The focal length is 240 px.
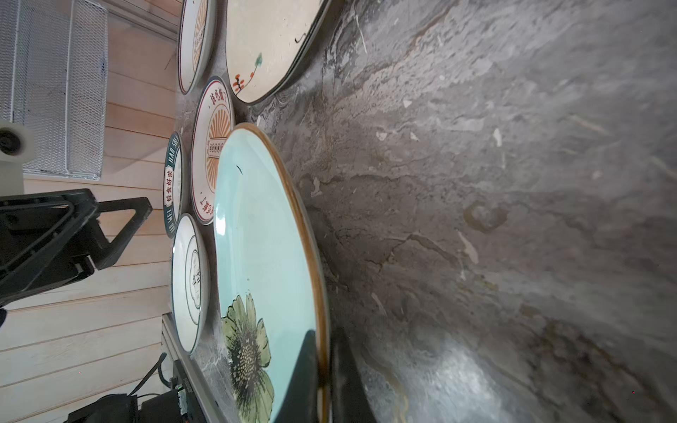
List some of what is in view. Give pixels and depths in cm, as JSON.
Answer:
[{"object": "pale-blue flower plate", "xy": [256, 238], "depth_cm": 17.9}]

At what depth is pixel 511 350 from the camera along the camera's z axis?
0.283 ft

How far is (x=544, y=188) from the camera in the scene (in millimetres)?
81

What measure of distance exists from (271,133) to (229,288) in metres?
0.142

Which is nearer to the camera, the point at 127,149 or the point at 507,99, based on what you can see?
the point at 507,99

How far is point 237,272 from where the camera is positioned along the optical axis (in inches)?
8.28

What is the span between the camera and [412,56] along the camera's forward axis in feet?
0.387

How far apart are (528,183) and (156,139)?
0.782m

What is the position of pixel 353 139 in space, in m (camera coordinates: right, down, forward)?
(0.020, -0.040, 0.146)

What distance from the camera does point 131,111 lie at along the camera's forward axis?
0.606 m

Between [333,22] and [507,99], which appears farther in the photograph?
[333,22]

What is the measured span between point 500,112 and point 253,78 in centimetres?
21.1

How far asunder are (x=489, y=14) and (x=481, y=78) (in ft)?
0.075

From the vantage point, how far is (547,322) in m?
0.079

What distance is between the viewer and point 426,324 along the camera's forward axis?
10.9 cm

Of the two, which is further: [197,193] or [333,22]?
[197,193]

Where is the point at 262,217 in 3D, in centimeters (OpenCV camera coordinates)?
(-4.2, 0.6, 16.7)

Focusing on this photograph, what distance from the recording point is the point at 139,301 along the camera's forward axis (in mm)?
623
